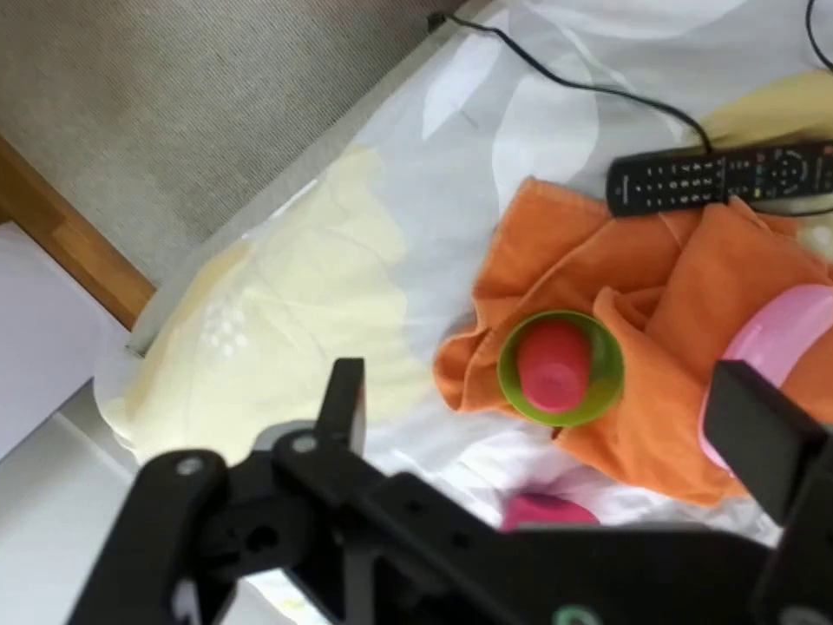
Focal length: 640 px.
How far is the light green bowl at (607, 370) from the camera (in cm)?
63.5
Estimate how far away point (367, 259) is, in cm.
63.5
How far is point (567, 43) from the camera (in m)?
0.572
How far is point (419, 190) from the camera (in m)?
0.617
